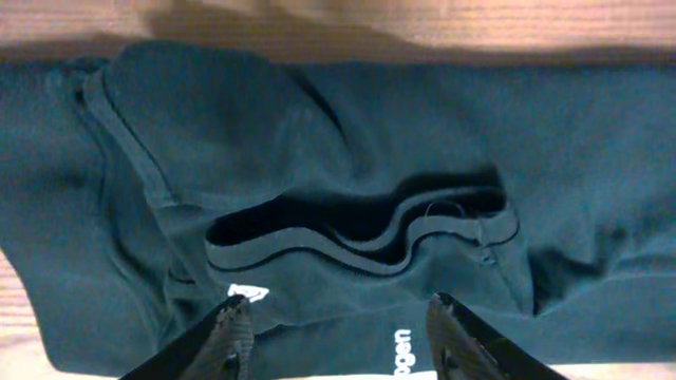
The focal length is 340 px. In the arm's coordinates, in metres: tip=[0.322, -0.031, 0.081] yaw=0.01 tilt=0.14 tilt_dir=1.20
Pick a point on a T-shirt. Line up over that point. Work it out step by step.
T-shirt: pixel (339, 189)
Where the gripper would land: (330, 214)
Offset right in the image ≈ 0.003 m
Offset up in the image ≈ 0.013 m
Image right, in the arm's axes = (cos(yaw), sin(yaw)) = (cos(0.01), sin(0.01)) = (1.000, 0.010)
Image up, in the arm's axes = (-sin(yaw), cos(yaw)) = (-0.010, 1.000)
Move = offset right * image right + offset up * image up = 0.003 * (1.000, 0.010) + 0.013 * (-0.010, 1.000) = (0.003, 0.013) m
New position = tip + move = (0.322, -0.031) + (0.003, 0.013) = (0.325, -0.018) m
Distance to move = sqrt(0.003^2 + 0.013^2) = 0.013 m
Lined up already (within 0.02 m)? 0.013 < 0.02, so yes
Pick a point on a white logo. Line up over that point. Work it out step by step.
White logo: pixel (405, 359)
Where the gripper would land: (330, 214)
Offset right in the image ≈ 0.046 m
Offset up in the image ≈ -0.104 m
Image right, in the arm's axes = (cos(yaw), sin(yaw)) = (cos(0.01), sin(0.01)) = (1.000, 0.010)
Image up, in the arm's axes = (-sin(yaw), cos(yaw)) = (-0.010, 1.000)
Move = offset right * image right + offset up * image up = 0.046 * (1.000, 0.010) + (-0.104) * (-0.010, 1.000) = (0.047, -0.104) m
New position = tip + move = (0.322, -0.031) + (0.047, -0.104) = (0.369, -0.135) m
Distance to move = sqrt(0.047^2 + (-0.104)^2) = 0.114 m
Lined up already (within 0.02 m)? 0.114 >= 0.02, so no
